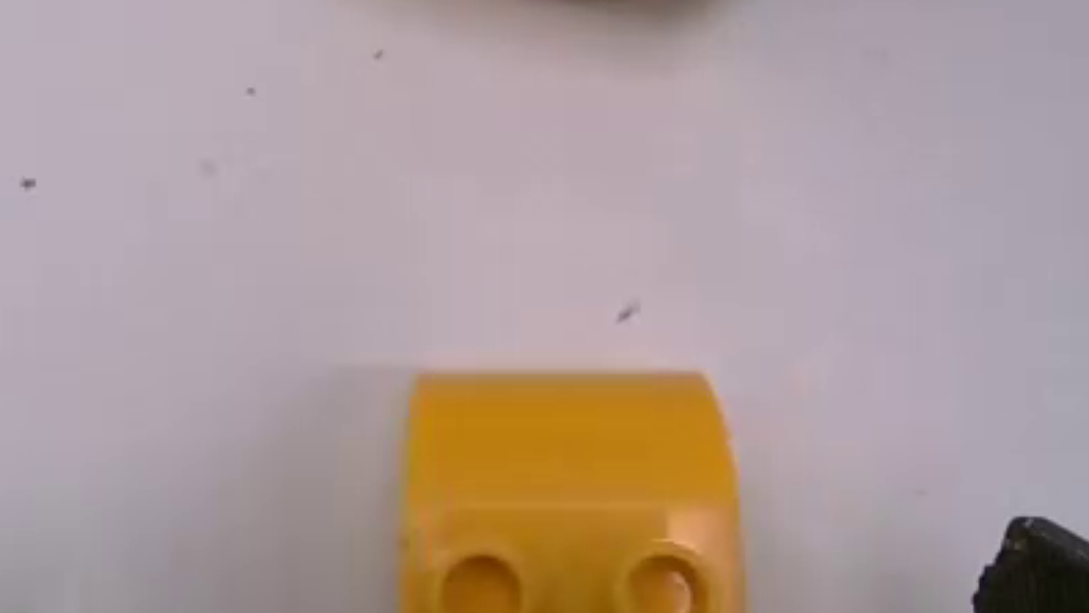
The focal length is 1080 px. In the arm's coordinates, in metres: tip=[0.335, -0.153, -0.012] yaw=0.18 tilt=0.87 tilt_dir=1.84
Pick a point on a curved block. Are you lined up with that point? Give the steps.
Curved block: at (567, 465)
Spot straight below the gripper: (462, 576)
Error right in the picture ≈ 0.010 m
Error up in the picture ≈ 0.009 m
Picture right, in the arm's axes = (cos(yaw), sin(yaw)) = (cos(0.18), sin(0.18)) = (0.984, 0.179)
Picture up, in the arm's axes = (-sin(yaw), cos(yaw)) = (-0.179, 0.984)
Move = error right × picture right + error up × picture up = 0.010 × (0.984, 0.179) + 0.009 × (-0.179, 0.984) = (0.008, 0.011) m
Goal = tip + move = (0.335, -0.153) + (0.008, 0.011) = (0.343, -0.142) m
Distance to move = √(0.008² + 0.011²) = 0.014 m
Lined up (within 0.02 m)? 0.014 < 0.02, so yes
